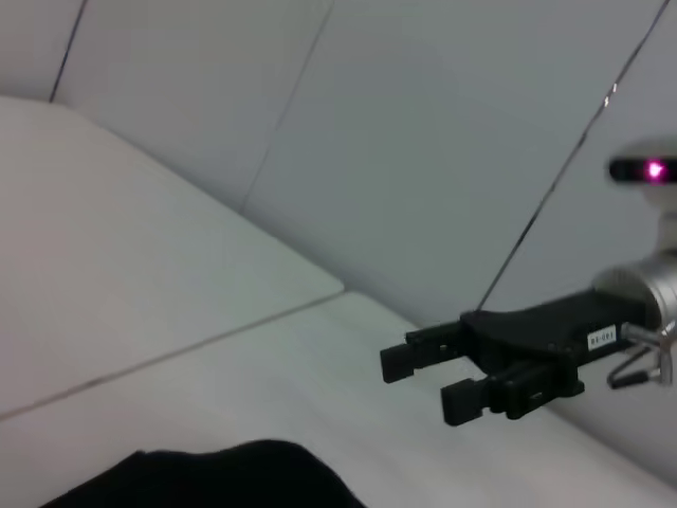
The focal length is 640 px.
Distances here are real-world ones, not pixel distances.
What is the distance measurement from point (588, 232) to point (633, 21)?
0.239m

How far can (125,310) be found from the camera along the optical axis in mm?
576

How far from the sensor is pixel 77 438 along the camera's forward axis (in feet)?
1.368

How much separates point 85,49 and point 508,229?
2.325ft

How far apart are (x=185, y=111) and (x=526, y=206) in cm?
51.0

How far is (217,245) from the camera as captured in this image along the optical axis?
80.5cm

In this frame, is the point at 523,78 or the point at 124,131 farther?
the point at 124,131

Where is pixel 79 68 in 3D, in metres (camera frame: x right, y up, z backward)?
(-0.400, 0.301, -1.036)

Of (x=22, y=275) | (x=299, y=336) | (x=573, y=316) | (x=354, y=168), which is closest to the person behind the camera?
(x=573, y=316)

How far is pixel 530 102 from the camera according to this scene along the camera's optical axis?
77.4 cm

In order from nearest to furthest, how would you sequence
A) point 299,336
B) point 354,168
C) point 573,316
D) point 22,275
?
point 573,316 < point 22,275 < point 299,336 < point 354,168

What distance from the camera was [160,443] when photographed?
0.444m

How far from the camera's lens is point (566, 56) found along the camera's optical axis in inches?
29.60

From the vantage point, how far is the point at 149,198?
33.30 inches

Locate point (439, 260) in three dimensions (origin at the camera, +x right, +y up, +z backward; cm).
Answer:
(14.2, -0.5, -84.6)

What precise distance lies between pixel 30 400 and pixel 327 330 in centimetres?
35.1

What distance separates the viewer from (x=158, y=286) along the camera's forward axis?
643 millimetres

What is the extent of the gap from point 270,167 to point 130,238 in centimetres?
27.0

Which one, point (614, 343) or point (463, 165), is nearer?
point (614, 343)

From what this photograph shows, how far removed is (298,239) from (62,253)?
368 mm

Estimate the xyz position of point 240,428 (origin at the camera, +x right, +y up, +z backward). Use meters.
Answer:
(-0.070, -0.132, -0.498)

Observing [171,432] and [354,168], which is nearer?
[171,432]

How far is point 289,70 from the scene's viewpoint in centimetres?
88.5
